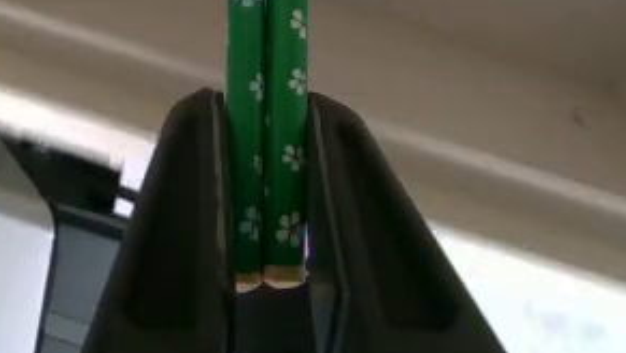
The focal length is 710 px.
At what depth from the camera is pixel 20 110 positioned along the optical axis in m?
0.266

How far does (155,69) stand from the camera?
29.2 centimetres

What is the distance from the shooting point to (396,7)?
398 mm

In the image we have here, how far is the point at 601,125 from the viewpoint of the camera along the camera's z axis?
0.375 metres

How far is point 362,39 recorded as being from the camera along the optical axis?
1.229 feet

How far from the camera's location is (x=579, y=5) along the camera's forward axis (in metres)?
0.390

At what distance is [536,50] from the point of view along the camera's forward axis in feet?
1.328

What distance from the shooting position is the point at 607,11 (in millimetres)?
390

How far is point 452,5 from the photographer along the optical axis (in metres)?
0.395
